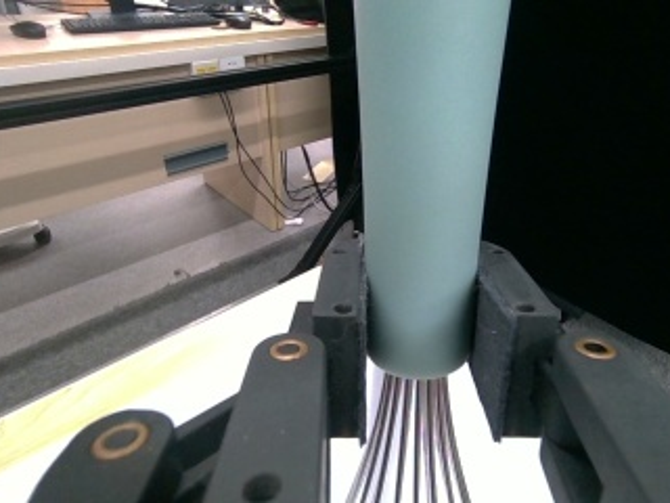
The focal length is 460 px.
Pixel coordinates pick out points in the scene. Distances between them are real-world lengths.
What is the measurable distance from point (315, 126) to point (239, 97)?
0.335 m

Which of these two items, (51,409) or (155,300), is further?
(155,300)

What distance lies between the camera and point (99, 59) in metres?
1.194

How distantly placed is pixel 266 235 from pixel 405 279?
180.3 centimetres

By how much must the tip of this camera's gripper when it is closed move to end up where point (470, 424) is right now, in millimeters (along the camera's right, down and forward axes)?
(108, 153, 301)

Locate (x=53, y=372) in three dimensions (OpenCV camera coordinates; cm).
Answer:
(-78.2, 33.5, 131.5)

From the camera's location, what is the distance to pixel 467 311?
0.301 ft

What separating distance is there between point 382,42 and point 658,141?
76.1 cm

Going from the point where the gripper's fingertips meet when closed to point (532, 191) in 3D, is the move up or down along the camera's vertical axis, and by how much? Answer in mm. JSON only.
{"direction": "up", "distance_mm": 121}

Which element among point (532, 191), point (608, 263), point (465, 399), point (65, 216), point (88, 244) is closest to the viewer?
point (465, 399)

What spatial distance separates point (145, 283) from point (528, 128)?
132.8cm

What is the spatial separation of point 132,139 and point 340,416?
1.491 meters

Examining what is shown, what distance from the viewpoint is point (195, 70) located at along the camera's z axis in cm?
135.6

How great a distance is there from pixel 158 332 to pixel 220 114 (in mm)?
726

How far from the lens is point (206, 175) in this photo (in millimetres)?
2184

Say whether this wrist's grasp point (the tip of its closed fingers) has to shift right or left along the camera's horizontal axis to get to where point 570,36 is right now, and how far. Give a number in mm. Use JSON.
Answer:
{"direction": "right", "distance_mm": 352}

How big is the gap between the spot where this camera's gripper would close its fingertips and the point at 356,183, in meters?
1.361

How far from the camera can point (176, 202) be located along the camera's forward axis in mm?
2089

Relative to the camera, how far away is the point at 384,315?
0.302 ft

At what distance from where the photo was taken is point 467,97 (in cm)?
7.2

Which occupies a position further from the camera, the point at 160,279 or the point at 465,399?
the point at 160,279

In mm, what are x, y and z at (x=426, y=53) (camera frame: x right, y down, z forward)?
(14, -31, 69)

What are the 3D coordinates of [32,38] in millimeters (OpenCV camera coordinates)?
(-803, -567, 1261)

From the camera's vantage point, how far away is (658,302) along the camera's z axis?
736 mm

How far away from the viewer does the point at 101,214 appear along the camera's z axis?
1995 mm

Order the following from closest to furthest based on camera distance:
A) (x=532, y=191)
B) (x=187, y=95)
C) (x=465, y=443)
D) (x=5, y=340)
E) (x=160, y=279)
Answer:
(x=465, y=443) → (x=532, y=191) → (x=187, y=95) → (x=5, y=340) → (x=160, y=279)
